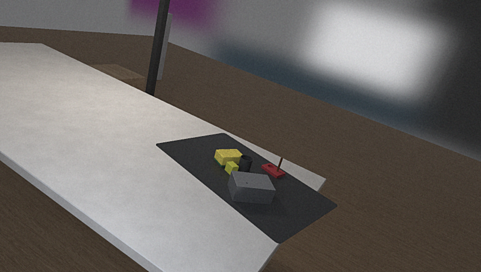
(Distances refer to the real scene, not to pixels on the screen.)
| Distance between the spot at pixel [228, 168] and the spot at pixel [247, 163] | 62mm |
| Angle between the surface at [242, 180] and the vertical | 90° |
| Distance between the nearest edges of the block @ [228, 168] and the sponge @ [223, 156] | 14mm |
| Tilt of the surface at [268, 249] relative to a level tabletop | 0° |
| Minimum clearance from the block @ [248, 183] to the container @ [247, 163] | 76mm |
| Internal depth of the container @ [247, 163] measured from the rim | 45mm |
